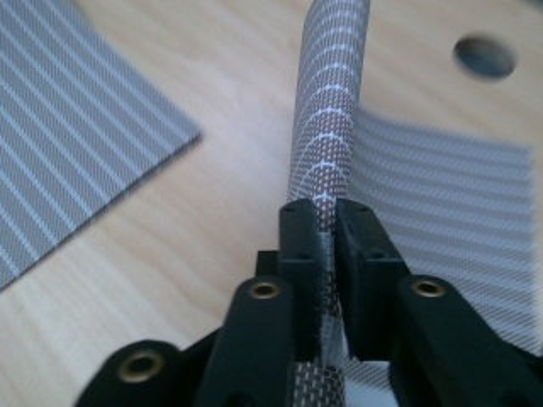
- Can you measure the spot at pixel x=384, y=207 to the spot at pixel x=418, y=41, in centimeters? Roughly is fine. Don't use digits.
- sixteen centimetres
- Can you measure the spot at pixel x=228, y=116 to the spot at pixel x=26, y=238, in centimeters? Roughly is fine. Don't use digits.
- fifteen centimetres
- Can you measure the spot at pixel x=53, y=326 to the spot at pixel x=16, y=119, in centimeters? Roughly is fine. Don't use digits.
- fifteen centimetres
